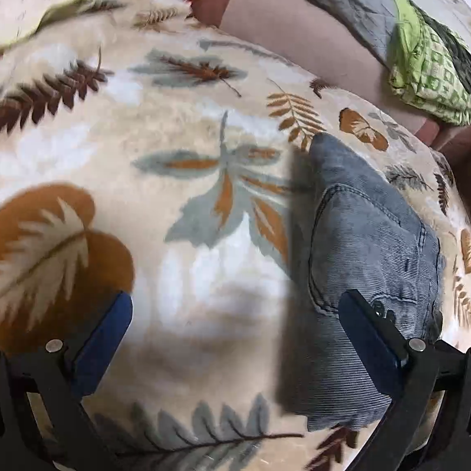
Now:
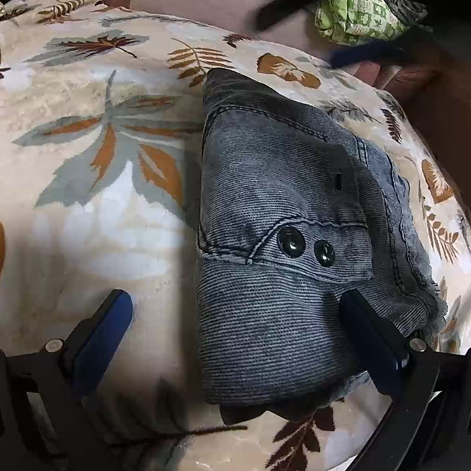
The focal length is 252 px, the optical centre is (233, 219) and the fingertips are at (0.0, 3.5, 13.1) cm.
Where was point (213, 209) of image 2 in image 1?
[331, 277]
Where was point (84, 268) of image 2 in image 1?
[211, 305]
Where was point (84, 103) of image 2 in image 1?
[200, 139]
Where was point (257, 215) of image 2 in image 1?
[362, 290]
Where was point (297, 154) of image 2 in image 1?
[386, 240]
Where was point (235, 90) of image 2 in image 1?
[345, 167]
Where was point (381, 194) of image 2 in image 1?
[428, 278]
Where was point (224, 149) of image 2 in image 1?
[342, 229]
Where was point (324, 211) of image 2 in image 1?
[393, 287]
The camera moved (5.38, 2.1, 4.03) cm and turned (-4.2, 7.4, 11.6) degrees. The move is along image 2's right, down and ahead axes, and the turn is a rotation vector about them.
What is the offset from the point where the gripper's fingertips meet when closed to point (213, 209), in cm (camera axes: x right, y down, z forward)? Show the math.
In image 1: (331, 277)
Lens distortion: too large to triangulate
Depth ≈ 12.0 cm
Right of the camera = (x - centre x) · depth / focal length = (213 - 233) · 12.0 / 252 = -1.0 cm
Down from the camera = (y - centre y) · depth / focal length = (209 - 219) · 12.0 / 252 = -0.5 cm
From the fingertips = (right, down, depth) - fingertips = (-1.0, -0.5, 12.0) - (0.0, 3.5, 13.1) = (-1.0, -4.0, -1.1) cm
Between the fingers? no
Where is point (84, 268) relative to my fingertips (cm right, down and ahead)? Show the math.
In image 1: (211, 305)
Lens distortion: too large to triangulate
Depth ≈ 11.2 cm
Right of the camera ≈ -7.7 cm
Down from the camera ≈ 2.5 cm
From the fingertips = (right, down, depth) - fingertips = (-7.7, 2.5, 11.2) - (0.0, 3.5, 13.1) = (-7.7, -1.0, -1.9) cm
Between the fingers? no
